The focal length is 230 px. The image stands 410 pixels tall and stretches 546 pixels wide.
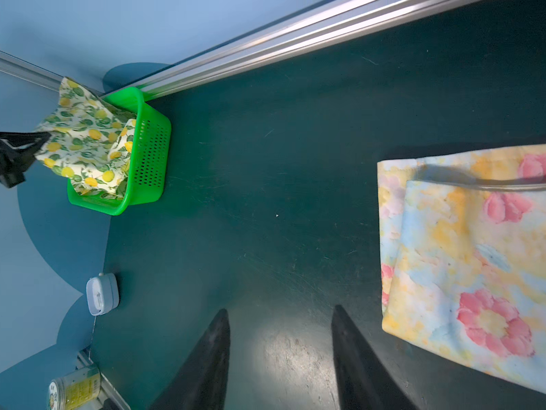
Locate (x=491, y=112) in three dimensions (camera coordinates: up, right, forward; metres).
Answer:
(0.091, 0.232, 0.240)

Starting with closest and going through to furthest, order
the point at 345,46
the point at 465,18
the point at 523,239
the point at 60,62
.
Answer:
the point at 523,239, the point at 465,18, the point at 345,46, the point at 60,62

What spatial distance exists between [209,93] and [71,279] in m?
0.651

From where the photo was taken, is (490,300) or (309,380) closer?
(490,300)

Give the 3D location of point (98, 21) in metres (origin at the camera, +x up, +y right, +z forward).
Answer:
(0.297, -0.302, 0.387)

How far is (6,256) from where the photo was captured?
0.569 m

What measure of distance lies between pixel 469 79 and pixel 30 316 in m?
1.024

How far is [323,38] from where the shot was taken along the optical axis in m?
0.321

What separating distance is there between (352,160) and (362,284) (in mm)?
153

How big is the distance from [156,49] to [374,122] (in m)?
0.433

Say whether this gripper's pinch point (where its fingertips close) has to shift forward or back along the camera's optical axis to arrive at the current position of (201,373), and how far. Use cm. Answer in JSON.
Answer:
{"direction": "back", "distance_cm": 2.5}

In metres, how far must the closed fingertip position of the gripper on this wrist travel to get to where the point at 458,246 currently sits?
0.216

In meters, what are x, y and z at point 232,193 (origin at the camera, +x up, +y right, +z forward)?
(0.022, -0.075, 0.432)

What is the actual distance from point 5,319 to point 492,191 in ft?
3.255

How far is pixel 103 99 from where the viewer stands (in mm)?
559

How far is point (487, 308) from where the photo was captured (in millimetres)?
207

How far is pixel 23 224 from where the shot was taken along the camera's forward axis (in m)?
0.586

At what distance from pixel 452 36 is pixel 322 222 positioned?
0.853 feet

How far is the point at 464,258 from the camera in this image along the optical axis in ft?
0.715

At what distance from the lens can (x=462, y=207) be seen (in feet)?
0.729

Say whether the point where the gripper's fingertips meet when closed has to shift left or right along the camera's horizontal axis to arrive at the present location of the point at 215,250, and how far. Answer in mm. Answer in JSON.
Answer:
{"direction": "left", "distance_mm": 111}

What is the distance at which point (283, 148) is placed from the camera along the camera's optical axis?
1.244 feet

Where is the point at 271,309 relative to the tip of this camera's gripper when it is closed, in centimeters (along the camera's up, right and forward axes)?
(-10.4, -0.3, 26.7)

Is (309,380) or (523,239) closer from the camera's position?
(523,239)

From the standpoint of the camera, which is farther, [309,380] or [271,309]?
[271,309]

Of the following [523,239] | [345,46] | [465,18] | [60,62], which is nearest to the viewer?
[523,239]

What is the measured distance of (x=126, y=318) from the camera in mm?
601
